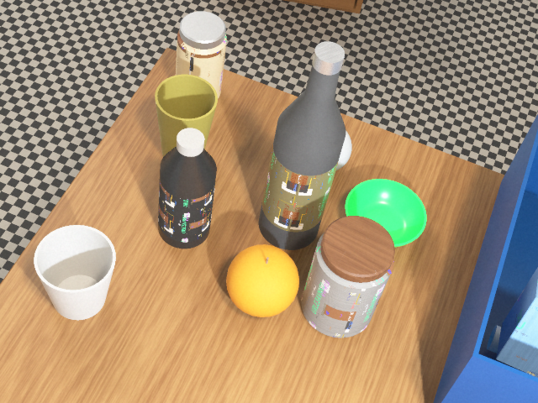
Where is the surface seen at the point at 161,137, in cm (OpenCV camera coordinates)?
(-13.4, -8.1, 112.6)

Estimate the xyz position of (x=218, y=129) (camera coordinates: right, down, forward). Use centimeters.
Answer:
(-6.7, -9.7, 120.7)

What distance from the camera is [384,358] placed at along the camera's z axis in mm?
1033

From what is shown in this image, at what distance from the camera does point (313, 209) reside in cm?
104.4

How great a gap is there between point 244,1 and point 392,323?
177.9cm

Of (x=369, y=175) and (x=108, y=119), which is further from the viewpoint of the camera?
(x=108, y=119)

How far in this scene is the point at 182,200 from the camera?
1.009 meters

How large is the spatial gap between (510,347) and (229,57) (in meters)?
1.710

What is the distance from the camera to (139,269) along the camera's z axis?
1.064m

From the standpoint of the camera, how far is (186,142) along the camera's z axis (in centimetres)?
96.8

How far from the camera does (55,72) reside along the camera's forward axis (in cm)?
240.7

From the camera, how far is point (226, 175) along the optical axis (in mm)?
1163

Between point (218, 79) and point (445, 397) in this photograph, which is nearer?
point (445, 397)

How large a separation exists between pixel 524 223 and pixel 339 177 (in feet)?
0.813

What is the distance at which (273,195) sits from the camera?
3.410 ft

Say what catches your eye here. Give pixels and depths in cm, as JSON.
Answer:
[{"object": "jar", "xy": [347, 276], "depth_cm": 93.7}]

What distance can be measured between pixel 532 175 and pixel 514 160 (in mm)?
44

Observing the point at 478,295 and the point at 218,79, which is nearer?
the point at 478,295
